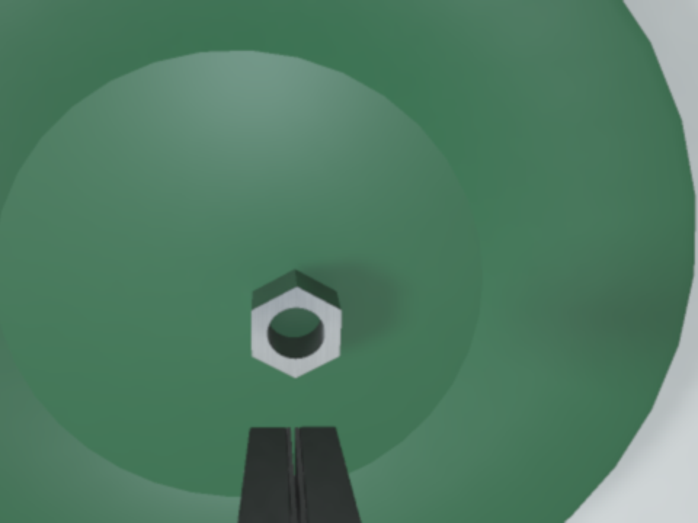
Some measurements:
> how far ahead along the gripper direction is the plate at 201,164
6.5 cm
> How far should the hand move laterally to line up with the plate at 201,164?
left: 2.4 cm
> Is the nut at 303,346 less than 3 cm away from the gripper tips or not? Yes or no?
no
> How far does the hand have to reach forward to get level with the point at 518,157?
6.0 cm
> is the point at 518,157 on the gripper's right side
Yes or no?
yes
